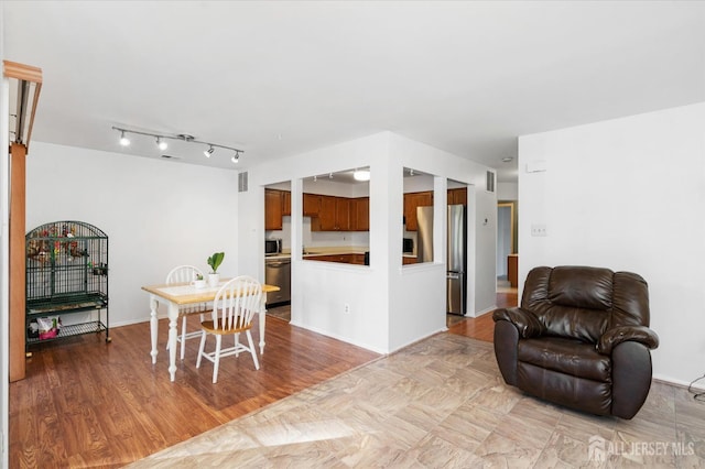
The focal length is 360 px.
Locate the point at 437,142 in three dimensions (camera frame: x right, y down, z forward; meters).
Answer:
(1.01, -1.09, 4.22)

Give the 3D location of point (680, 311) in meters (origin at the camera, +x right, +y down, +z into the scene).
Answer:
(2.86, 0.67, 3.11)

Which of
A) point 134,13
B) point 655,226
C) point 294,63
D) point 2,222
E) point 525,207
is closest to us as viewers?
point 2,222

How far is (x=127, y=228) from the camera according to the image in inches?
197

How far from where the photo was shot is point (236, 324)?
10.6 ft

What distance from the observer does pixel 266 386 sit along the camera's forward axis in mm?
3037

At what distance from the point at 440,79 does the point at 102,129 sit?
11.4 ft

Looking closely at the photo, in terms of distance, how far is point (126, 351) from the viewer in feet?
12.7

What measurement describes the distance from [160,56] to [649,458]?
3.83m

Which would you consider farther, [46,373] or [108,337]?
[108,337]

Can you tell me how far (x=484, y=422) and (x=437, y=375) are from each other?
775 millimetres

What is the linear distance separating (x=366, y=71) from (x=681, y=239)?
3.06m

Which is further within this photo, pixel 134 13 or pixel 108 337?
pixel 108 337

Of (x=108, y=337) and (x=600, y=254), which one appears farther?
(x=108, y=337)

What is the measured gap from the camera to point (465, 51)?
215 cm

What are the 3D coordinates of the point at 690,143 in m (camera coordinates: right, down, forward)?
(2.88, -0.78, 3.04)

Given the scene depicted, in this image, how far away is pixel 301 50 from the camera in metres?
2.14

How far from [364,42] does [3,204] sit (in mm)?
1811

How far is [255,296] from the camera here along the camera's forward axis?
11.0 feet

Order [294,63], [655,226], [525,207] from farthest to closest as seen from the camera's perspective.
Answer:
[525,207] > [655,226] > [294,63]

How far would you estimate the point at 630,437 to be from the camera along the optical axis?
7.57ft

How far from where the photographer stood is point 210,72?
243 centimetres

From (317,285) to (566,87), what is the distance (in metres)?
3.38
